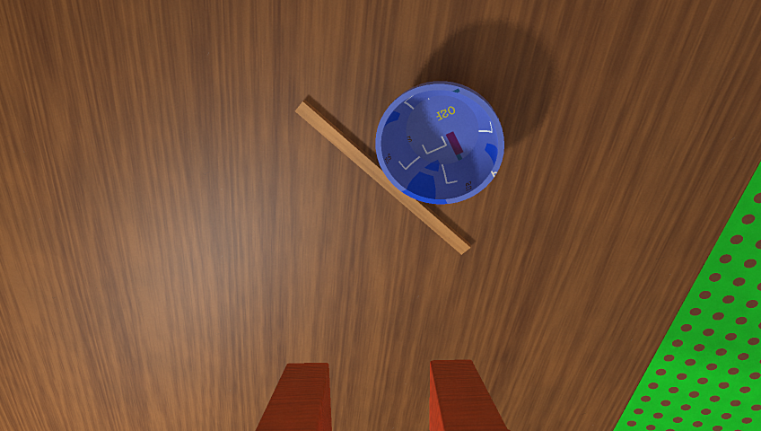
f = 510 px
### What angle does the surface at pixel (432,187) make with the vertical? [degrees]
17°

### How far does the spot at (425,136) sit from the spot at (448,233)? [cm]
8 centimeters

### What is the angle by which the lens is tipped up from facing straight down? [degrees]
32°

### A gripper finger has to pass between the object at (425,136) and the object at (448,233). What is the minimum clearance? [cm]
2 centimeters

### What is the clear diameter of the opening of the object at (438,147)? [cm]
8 centimeters

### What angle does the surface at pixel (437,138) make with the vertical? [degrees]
90°

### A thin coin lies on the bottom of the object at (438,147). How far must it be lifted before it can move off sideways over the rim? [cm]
3 centimeters

